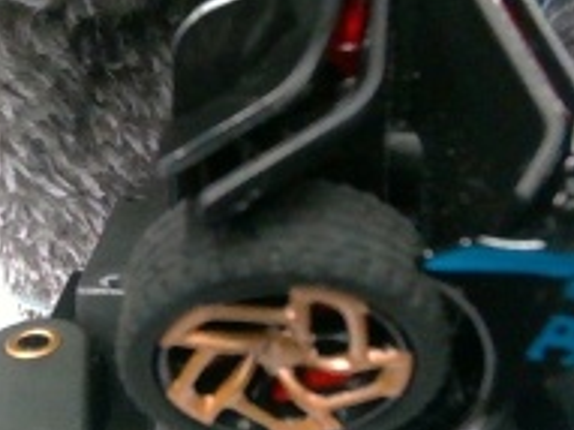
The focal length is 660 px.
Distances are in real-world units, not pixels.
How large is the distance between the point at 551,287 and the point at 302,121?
26 mm

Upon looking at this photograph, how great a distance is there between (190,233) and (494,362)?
0.032 meters

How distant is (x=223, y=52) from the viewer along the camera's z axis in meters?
0.062

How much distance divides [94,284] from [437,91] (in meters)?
0.045

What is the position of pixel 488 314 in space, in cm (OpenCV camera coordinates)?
(1.8, 0.9, 6.3)

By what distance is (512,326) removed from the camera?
63 millimetres

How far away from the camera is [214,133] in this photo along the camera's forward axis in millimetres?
60

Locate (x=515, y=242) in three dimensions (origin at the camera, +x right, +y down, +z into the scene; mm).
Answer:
(20, 2, 59)

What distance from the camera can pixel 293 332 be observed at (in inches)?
2.48

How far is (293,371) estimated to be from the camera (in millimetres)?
66

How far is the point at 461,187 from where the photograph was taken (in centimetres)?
6.3

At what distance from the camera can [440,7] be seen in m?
0.064

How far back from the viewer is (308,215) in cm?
6.1

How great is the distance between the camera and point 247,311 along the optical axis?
62 millimetres

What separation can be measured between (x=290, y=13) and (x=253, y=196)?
17mm

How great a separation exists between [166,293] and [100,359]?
2.1cm

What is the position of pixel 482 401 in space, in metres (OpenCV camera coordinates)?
(0.020, 0.019, 0.070)
